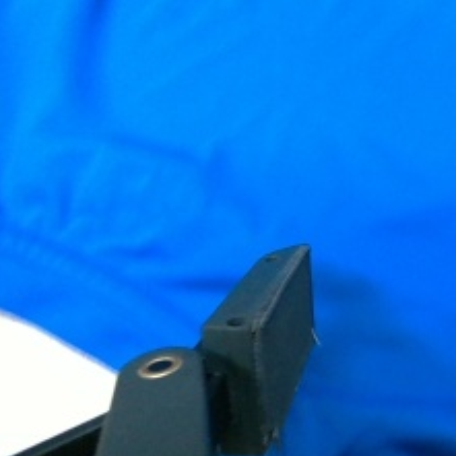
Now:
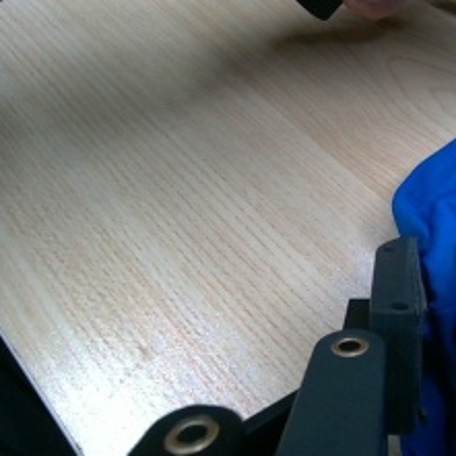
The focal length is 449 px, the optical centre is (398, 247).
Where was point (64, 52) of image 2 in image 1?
out of view
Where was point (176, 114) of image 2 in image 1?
out of view
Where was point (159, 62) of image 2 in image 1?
out of view
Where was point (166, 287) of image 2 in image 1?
out of view
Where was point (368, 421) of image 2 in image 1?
on the gripper
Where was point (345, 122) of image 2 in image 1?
out of view
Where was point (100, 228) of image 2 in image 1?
out of view
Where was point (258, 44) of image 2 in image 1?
out of view
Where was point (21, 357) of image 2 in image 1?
out of view
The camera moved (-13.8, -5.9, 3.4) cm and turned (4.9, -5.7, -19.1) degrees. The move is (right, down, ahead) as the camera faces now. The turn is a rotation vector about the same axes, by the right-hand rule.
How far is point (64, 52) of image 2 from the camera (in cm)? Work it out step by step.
Same point in image 1: out of view, so can't triangulate
Depth by eye ≈ 15.4 cm
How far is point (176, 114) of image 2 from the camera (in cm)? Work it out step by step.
Same point in image 1: out of view, so can't triangulate
Depth by eye ≈ 14.4 cm
